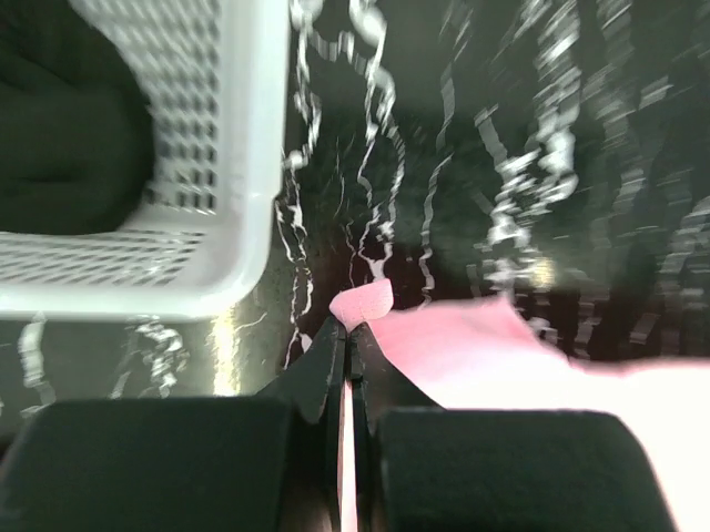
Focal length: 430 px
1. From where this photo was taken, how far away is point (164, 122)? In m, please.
0.282
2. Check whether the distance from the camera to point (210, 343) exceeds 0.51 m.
no
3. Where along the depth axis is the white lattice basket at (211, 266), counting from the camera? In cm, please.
22.8
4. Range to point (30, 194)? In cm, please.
24.5
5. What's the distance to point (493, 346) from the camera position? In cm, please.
32.3
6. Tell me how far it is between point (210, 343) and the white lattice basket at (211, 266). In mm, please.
110
